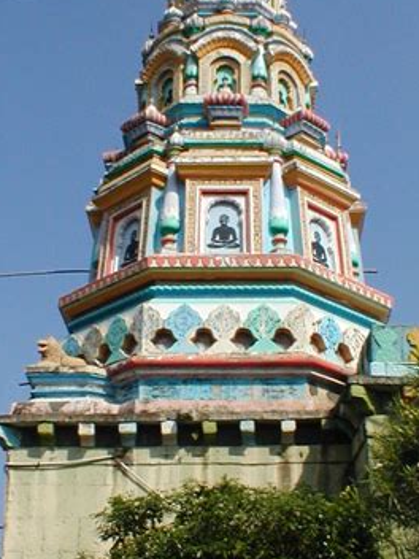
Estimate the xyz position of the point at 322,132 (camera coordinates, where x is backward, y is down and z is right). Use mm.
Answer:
(-24351, -3735, 2886)

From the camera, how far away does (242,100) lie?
77.6 ft

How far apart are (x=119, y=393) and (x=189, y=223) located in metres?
4.75

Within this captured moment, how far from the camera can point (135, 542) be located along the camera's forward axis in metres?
11.4

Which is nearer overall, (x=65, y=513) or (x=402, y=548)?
(x=402, y=548)

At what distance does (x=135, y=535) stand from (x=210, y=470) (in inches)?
142

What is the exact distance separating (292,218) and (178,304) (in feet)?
12.8

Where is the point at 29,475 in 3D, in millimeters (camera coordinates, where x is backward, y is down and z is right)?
(-15572, 3173, -2917)

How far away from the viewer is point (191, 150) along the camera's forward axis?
22.9 meters

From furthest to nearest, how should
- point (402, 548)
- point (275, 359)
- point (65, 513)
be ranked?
point (275, 359)
point (65, 513)
point (402, 548)

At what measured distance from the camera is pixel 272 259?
66.1ft

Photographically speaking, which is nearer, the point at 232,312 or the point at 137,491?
the point at 137,491

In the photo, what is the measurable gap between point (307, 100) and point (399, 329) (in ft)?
43.3

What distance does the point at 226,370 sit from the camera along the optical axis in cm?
1855

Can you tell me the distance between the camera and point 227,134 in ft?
75.7

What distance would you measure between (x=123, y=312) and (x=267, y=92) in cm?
770

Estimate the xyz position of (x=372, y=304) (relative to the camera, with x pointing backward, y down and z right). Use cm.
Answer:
(-2136, 55, 363)

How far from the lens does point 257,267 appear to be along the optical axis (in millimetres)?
20068

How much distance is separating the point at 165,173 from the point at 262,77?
433 centimetres

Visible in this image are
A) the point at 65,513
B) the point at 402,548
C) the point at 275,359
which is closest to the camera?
the point at 402,548

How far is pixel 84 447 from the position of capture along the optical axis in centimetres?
1572

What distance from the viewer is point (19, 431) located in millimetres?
15884

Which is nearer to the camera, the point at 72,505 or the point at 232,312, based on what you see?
the point at 72,505
